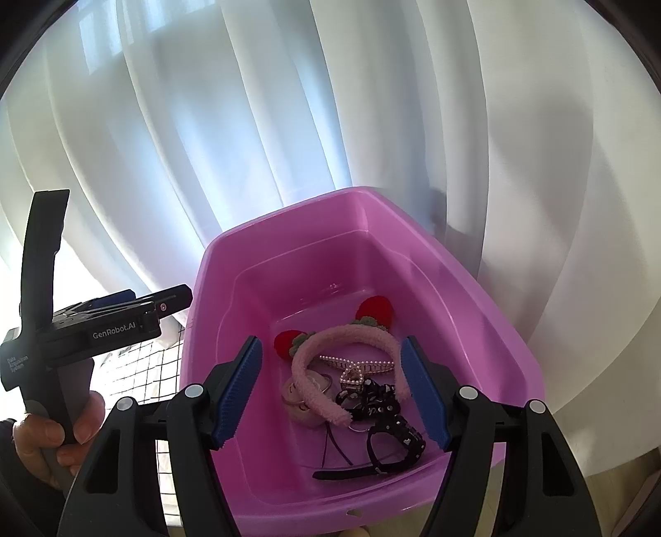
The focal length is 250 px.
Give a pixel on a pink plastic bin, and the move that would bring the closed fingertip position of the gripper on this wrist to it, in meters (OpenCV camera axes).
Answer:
(475,298), offset (0.111, -0.023, 0.049)

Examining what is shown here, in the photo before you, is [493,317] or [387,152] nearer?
[493,317]

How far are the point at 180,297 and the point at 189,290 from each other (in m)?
0.01

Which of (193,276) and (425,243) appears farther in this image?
(193,276)

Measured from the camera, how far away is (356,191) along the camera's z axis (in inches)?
13.47

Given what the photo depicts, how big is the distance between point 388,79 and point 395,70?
0.02 meters

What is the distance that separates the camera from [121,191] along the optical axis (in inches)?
10.44

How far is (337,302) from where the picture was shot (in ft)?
1.46

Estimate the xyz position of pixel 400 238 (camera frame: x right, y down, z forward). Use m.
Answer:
(0.078, -0.047, 0.282)

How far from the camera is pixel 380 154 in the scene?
0.31 meters

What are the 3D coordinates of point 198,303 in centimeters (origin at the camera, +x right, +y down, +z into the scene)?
(-14.5, 2.4, 25.1)

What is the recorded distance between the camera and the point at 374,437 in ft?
0.89

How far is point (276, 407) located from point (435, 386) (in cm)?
29.3

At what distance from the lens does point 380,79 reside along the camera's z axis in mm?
239

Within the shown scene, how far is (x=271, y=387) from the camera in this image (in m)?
0.33

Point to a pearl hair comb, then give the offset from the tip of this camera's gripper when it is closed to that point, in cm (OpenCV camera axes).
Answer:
(360, 366), offset (3.6, 7.6, 19.7)

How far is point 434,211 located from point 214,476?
1.352 ft

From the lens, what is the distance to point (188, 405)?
2.59 inches

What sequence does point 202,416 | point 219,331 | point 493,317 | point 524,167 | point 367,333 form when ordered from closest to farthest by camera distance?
point 202,416 < point 524,167 < point 493,317 < point 219,331 < point 367,333

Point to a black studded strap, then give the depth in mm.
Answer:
(393, 426), 235 mm
